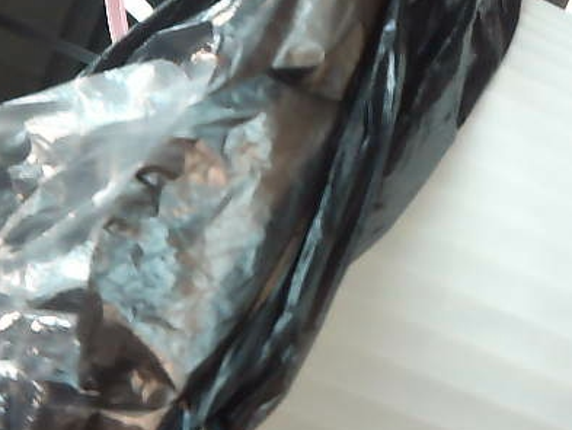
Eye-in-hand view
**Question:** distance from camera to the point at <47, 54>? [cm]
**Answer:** 302 centimeters

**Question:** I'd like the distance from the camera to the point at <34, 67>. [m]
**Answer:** 3.03 meters

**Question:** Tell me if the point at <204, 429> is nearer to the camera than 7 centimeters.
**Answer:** no

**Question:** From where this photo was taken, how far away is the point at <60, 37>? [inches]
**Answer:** 121 inches

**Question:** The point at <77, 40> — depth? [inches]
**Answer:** 123 inches

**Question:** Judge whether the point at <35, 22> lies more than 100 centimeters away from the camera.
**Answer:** yes

